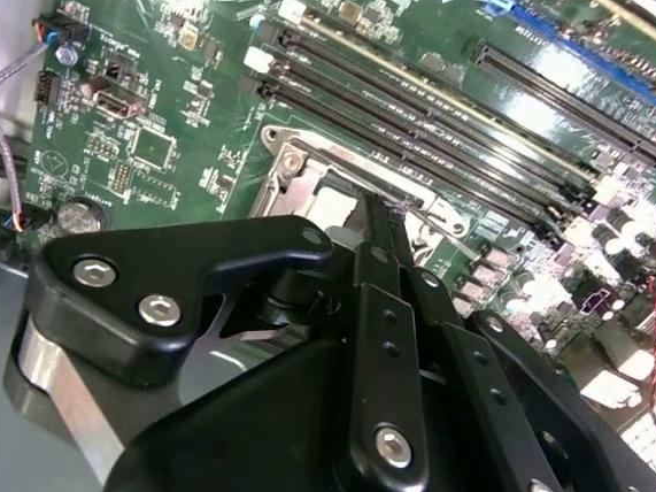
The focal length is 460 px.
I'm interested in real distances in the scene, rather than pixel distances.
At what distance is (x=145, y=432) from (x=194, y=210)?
6.53 inches

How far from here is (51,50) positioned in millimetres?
187

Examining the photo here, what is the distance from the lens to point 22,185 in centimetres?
22.0

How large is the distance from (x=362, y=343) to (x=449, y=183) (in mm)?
133

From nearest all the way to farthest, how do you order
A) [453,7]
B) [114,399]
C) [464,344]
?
[114,399] → [464,344] → [453,7]

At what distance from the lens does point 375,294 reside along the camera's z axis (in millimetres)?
97

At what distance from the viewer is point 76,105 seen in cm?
19.7

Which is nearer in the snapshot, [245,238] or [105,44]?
[245,238]

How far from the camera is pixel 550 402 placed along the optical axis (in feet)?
0.318

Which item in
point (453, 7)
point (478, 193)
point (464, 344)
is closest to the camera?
point (464, 344)

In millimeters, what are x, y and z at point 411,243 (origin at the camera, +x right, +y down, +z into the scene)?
(39, -1, 212)

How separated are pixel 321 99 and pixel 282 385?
0.138 meters

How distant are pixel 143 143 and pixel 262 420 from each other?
0.556 feet

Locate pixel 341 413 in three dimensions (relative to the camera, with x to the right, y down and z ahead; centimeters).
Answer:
(0.2, 2.6, 7.0)

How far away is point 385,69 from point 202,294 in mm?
132

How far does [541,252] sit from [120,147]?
0.657 ft

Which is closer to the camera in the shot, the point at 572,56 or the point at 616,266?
the point at 572,56

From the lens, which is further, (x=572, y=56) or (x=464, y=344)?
(x=572, y=56)

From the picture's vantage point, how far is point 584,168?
19.1 centimetres

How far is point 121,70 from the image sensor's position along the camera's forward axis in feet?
0.602

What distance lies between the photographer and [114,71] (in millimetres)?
182

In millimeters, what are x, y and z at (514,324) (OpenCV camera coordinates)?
(97, 41, 233)

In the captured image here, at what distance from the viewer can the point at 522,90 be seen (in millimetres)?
178
